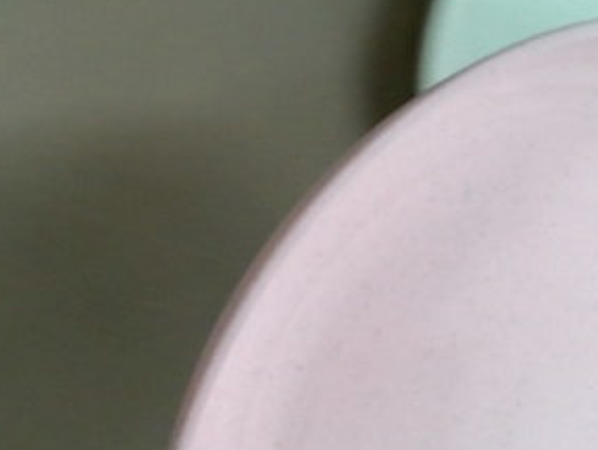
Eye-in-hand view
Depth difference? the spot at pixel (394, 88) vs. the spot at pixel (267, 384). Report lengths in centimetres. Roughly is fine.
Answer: roughly 20 centimetres
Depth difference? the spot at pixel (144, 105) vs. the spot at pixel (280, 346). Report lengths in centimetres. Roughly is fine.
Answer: roughly 16 centimetres
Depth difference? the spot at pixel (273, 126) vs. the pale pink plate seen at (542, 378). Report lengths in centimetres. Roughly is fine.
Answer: roughly 15 centimetres
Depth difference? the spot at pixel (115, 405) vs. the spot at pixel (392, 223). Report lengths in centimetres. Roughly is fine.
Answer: roughly 20 centimetres
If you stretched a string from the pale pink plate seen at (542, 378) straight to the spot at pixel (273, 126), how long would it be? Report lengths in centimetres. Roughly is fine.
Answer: roughly 18 centimetres
